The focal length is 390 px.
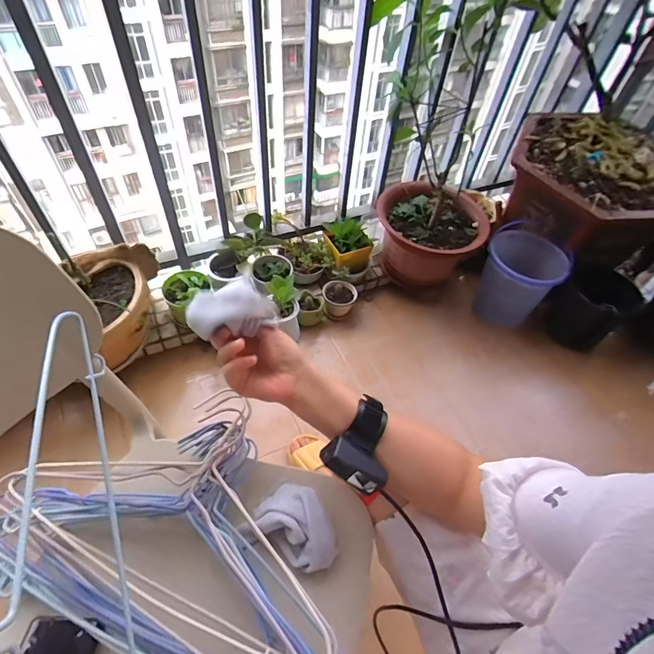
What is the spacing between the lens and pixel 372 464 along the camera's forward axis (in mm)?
399

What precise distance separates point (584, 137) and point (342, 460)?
1.046 meters

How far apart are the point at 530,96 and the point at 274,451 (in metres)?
1.155

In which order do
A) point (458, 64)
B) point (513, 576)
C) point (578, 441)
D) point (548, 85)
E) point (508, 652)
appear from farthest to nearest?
1. point (548, 85)
2. point (578, 441)
3. point (458, 64)
4. point (508, 652)
5. point (513, 576)

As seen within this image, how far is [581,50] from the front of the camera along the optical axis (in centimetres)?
101.9

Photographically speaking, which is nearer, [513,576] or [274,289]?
[513,576]

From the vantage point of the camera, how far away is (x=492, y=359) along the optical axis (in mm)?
1111

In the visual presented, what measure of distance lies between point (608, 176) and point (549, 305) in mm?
334

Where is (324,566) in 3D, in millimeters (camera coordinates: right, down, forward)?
(-3, 261, 425)

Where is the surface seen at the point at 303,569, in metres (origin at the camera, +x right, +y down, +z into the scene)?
(-0.026, 0.264, 0.425)

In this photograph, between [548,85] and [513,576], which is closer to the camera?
[513,576]

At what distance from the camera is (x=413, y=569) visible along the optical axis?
45.9 cm

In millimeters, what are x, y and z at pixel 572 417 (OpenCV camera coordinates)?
(682, 251, 1083)

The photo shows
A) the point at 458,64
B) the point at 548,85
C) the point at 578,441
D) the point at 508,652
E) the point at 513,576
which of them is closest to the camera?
the point at 513,576

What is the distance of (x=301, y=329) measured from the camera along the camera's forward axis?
1126 millimetres

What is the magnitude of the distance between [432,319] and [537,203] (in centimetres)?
40.8

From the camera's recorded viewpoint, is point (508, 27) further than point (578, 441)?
No

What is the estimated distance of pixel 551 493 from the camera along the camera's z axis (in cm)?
32.5

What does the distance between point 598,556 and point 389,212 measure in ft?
3.159

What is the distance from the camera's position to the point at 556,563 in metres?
0.324

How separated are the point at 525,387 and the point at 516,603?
868 mm

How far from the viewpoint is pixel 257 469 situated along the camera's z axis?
1.624ft

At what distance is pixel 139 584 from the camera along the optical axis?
378 mm
